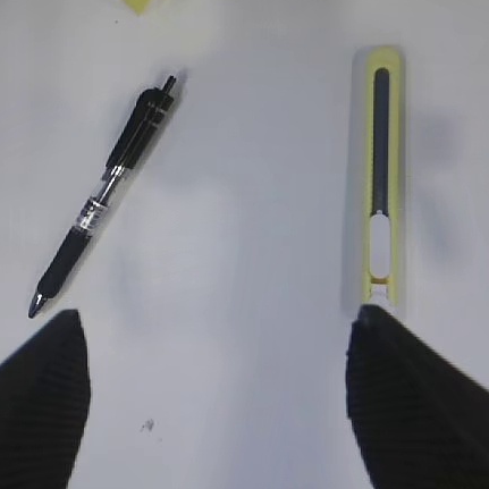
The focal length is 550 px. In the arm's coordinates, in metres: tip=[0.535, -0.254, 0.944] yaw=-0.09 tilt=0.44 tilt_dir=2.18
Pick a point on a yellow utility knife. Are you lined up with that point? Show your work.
Yellow utility knife: pixel (384, 66)
Spot straight below the gripper: (297, 229)
Offset right in the image ≈ 0.037 m
Offset up in the image ≈ 0.075 m
Image right, in the arm's axes = (cos(yaw), sin(yaw)) = (cos(-0.09), sin(-0.09)) = (0.996, -0.090)
Image up, in the arm's axes = (-sin(yaw), cos(yaw)) = (0.090, 0.996)
Move = offset right × image right + offset up × image up = 0.037 × (0.996, -0.090) + 0.075 × (0.090, 0.996) = (0.044, 0.071) m
Target = tip + move = (0.535, -0.254) + (0.044, 0.071) = (0.579, -0.183) m
Distance to move = √(0.044² + 0.071²) = 0.084 m
Lined up (within 0.02 m)? 0.084 ≥ 0.02, so no
